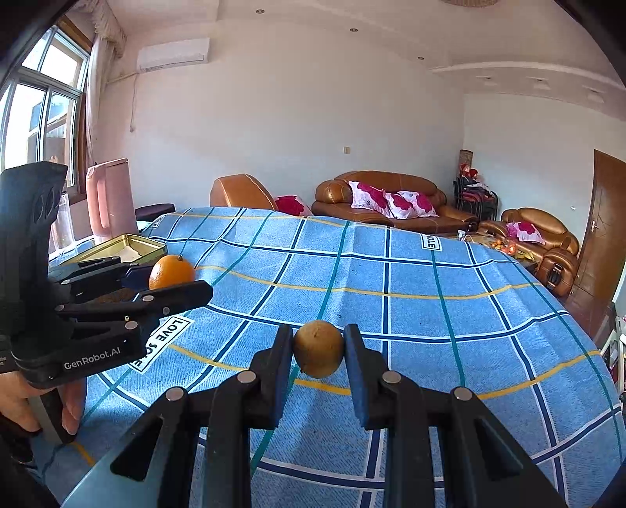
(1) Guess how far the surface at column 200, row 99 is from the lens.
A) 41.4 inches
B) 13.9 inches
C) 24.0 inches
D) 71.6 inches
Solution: D
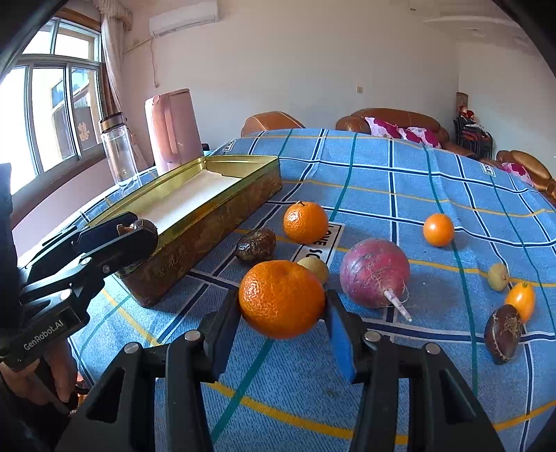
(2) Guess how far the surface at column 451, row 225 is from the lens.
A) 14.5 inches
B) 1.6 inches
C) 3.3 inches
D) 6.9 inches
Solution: D
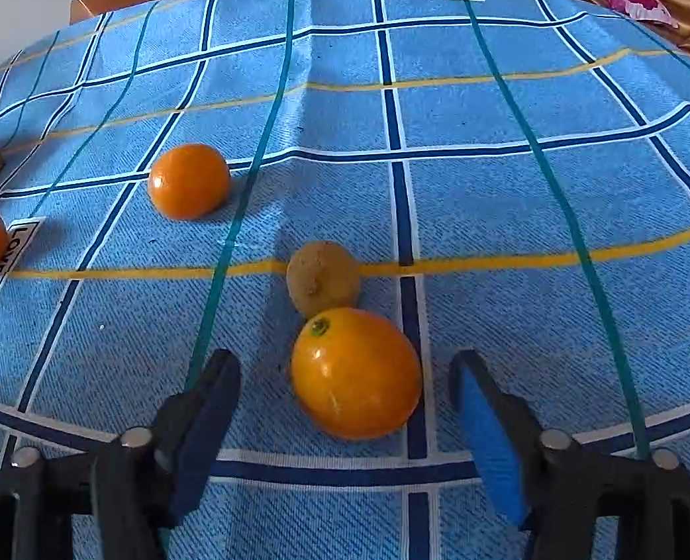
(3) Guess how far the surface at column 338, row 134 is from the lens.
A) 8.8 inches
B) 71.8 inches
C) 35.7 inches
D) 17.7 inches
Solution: A
